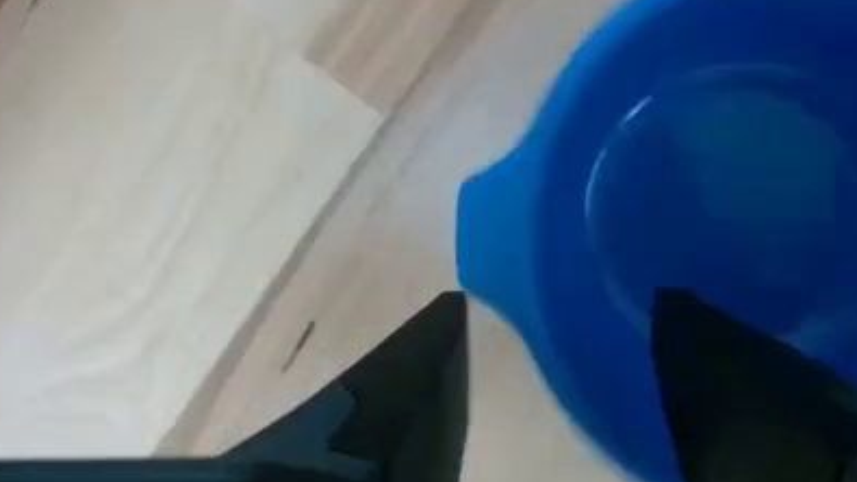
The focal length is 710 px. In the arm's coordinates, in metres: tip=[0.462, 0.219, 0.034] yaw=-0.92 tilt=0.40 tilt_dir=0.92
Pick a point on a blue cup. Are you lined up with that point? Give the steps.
Blue cup: pixel (842, 144)
Spot straight below the gripper: (559, 320)
Gap right in the picture ≈ 0.053 m
Gap up in the picture ≈ 0.030 m
Picture right, in the arm's axes = (cos(yaw), sin(yaw)) = (cos(-0.92), sin(-0.92)) = (0.606, -0.796)
Picture up, in the arm's axes = (-sin(yaw), cos(yaw)) = (0.796, 0.606)
Move = gap right · picture right + gap up · picture up = 0.053 · (0.606, -0.796) + 0.030 · (0.796, 0.606) = (0.056, -0.024) m
New position = tip + move = (0.462, 0.219) + (0.056, -0.024) = (0.518, 0.195) m
Length of the move = √(0.056² + (-0.024)²) = 0.061 m
Lined up (within 0.02 m)? 0.061 ≥ 0.02, so no
